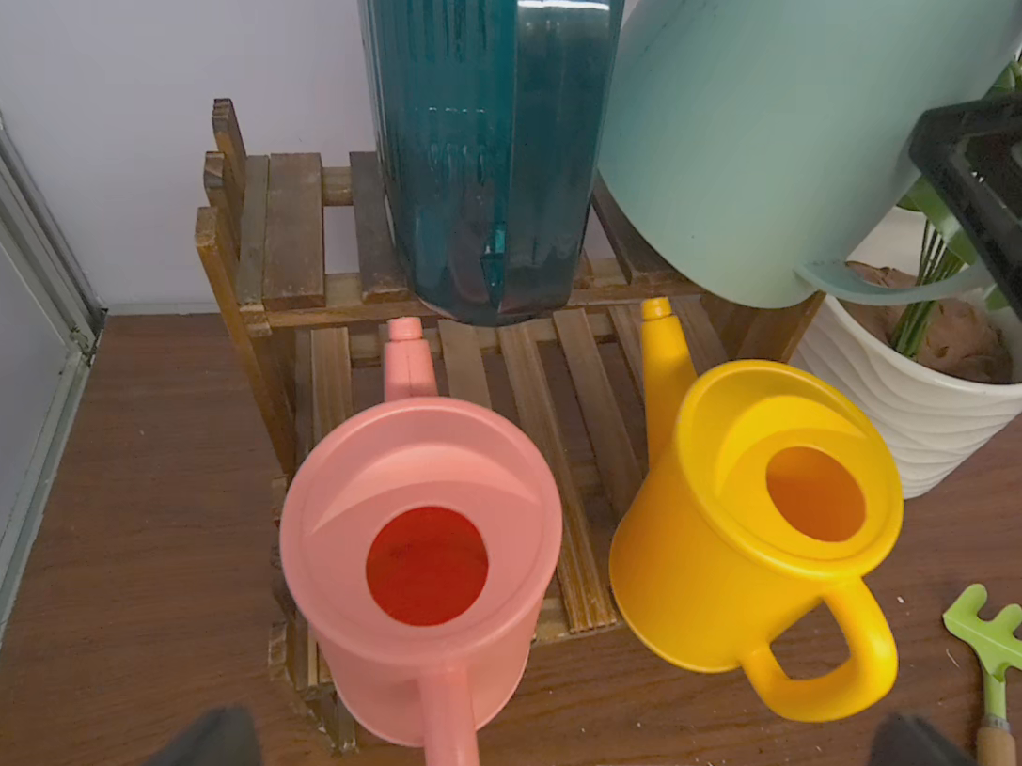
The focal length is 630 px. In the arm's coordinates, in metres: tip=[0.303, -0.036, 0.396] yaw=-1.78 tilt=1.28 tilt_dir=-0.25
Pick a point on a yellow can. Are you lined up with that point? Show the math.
Yellow can: at (759, 526)
Where the gripper would land if lowered vertically: below the image
Gap right in the image ≈ 0.088 m
Gap up in the image ≈ 0.096 m
Image right, in the arm's axes = (cos(yaw), sin(yaw)) = (cos(-1.78), sin(-1.78)) = (-0.208, -0.978)
Image up, in the arm's axes = (-sin(yaw), cos(yaw)) = (0.978, -0.208)
Move = gap right · image right + gap up · image up = 0.088 · (-0.208, -0.978) + 0.096 · (0.978, -0.208) = (0.076, -0.106) m
Target = tip + move = (0.303, -0.036) + (0.076, -0.106) = (0.379, -0.142) m
Distance to move = √(0.076² + (-0.106)²) = 0.130 m
Lined up (within 0.02 m)? 0.130 ≥ 0.02, so no
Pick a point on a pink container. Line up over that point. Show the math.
Pink container: at (420, 523)
Where the gripper would land if lowered vertically: below the image
Gap right in the image ≈ -0.037 m
Gap up in the image ≈ 0.093 m
Image right, in the arm's axes = (cos(yaw), sin(yaw)) = (cos(-1.78), sin(-1.78)) = (-0.208, -0.978)
Image up, in the arm's axes = (-sin(yaw), cos(yaw)) = (0.978, -0.208)
Move = gap right · image right + gap up · image up = -0.037 · (-0.208, -0.978) + 0.093 · (0.978, -0.208) = (0.099, 0.017) m
Target = tip + move = (0.303, -0.036) + (0.099, 0.017) = (0.402, -0.019) m
Distance to move = √(0.099² + 0.017²) = 0.100 m
Already lined up (within 0.02 m)? 0.100 ≥ 0.02, so no
